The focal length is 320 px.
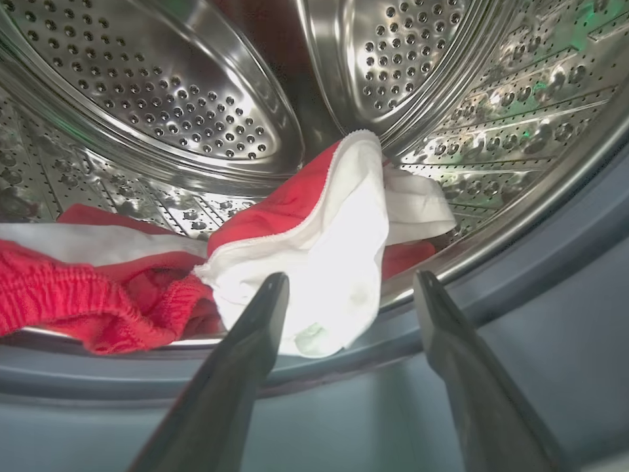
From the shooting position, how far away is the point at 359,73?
34.8 cm

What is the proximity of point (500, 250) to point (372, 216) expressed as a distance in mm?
57

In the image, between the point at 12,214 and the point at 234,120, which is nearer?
the point at 12,214

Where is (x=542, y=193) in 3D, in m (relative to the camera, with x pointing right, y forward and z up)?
(0.092, 0.121, 0.017)

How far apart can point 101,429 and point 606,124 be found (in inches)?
8.72

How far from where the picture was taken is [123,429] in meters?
0.134

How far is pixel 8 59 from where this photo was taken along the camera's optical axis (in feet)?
0.972

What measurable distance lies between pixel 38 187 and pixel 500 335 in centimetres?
36.4

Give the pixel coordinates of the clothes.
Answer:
(323, 242)

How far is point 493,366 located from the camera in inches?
2.59

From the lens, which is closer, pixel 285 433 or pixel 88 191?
pixel 285 433

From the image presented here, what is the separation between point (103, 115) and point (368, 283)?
1.146 ft

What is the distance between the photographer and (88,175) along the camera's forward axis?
1.075ft

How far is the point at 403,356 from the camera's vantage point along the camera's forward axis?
0.451 ft

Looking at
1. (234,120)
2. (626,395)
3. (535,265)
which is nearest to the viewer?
(626,395)

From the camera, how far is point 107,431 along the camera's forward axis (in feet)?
0.435

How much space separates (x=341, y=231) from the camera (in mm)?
146

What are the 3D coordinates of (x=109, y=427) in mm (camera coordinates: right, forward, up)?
(-80, 133, -75)
